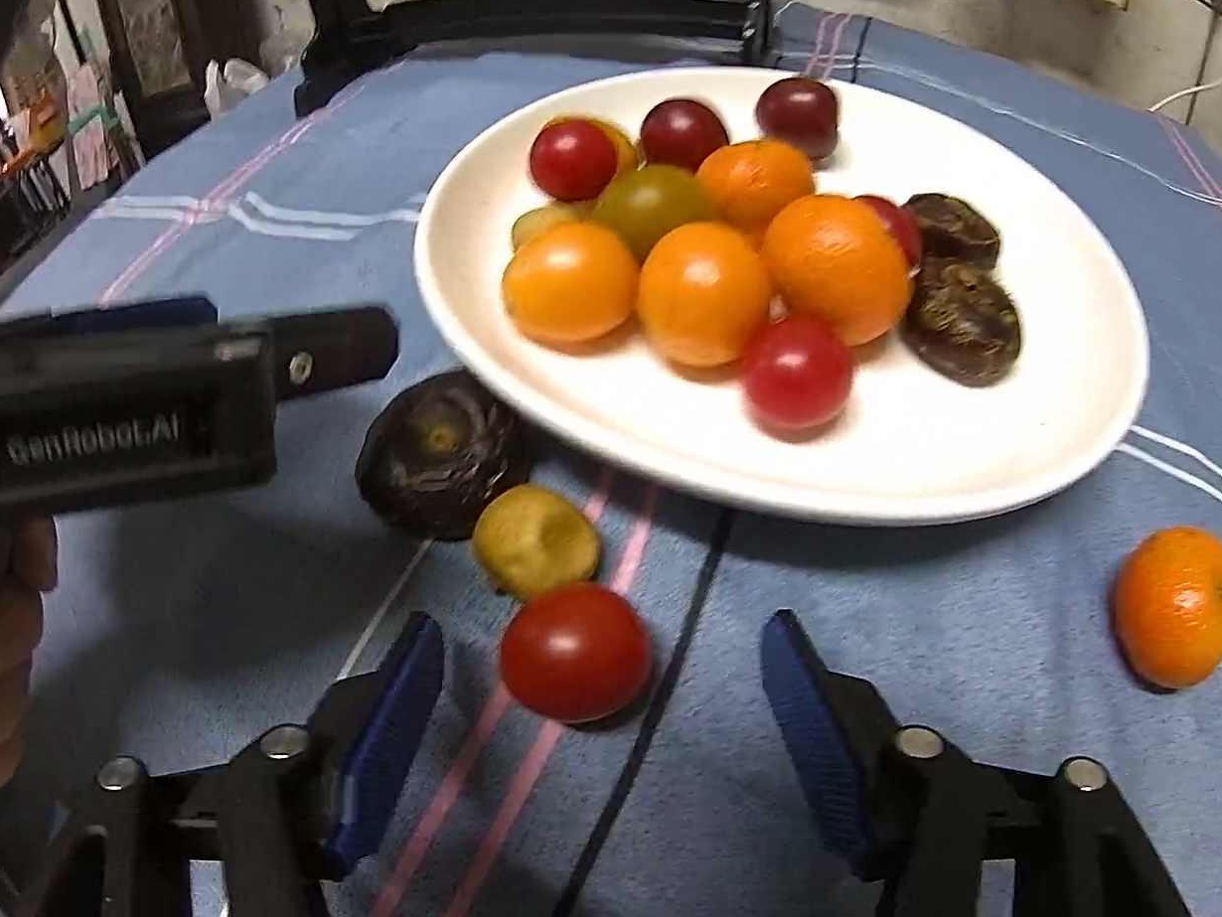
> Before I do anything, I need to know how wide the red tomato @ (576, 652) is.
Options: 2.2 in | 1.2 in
1.2 in
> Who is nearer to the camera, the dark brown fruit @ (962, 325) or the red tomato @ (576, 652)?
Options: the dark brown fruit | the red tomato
the red tomato
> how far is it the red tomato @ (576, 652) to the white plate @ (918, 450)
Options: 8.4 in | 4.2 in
4.2 in
